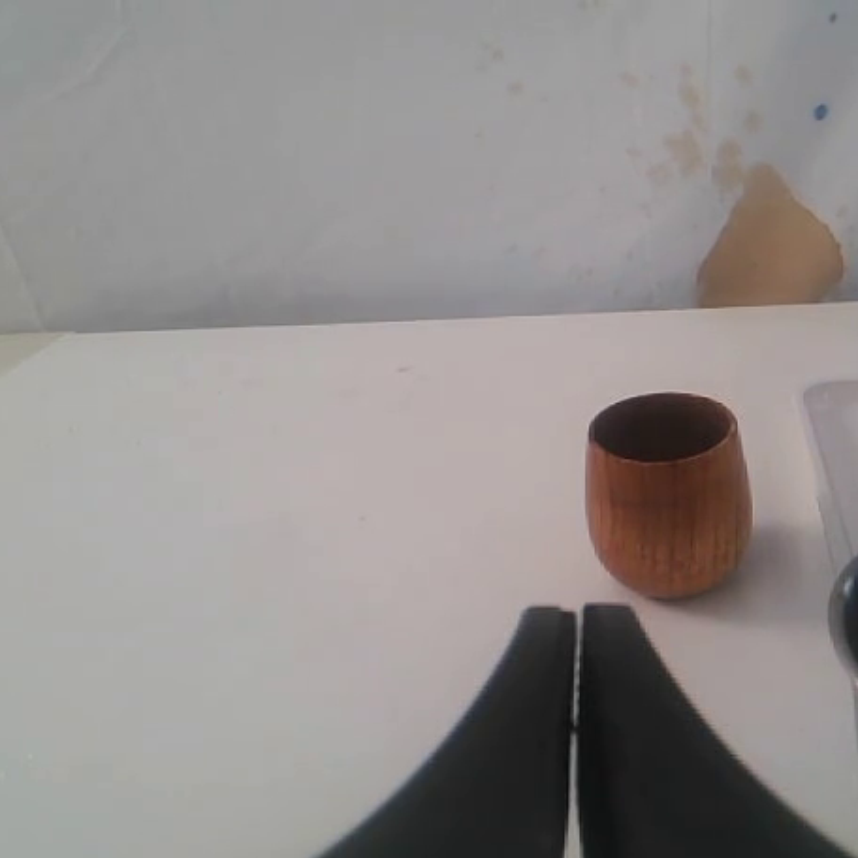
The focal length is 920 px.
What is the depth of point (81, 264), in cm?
83.2
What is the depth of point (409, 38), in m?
0.693
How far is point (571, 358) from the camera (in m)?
0.671
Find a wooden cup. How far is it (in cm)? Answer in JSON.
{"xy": [667, 475], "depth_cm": 37.9}
